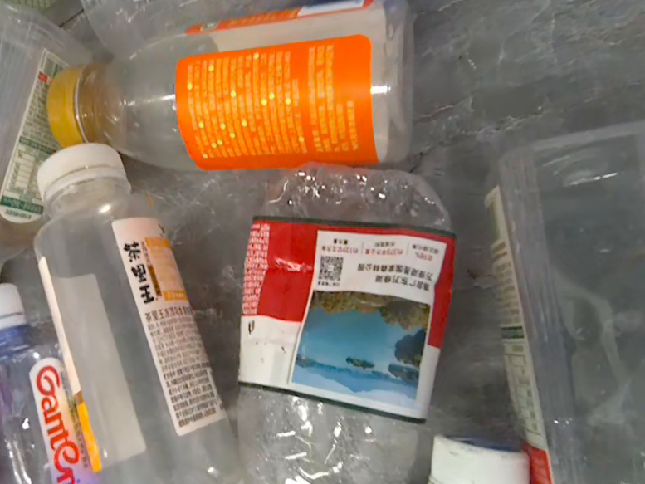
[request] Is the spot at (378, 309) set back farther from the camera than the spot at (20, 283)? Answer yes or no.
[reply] no
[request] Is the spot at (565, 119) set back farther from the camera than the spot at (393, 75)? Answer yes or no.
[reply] yes
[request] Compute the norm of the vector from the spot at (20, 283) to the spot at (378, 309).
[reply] About 193 mm.
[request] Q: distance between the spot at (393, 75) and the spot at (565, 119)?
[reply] Straight line: 88 mm.
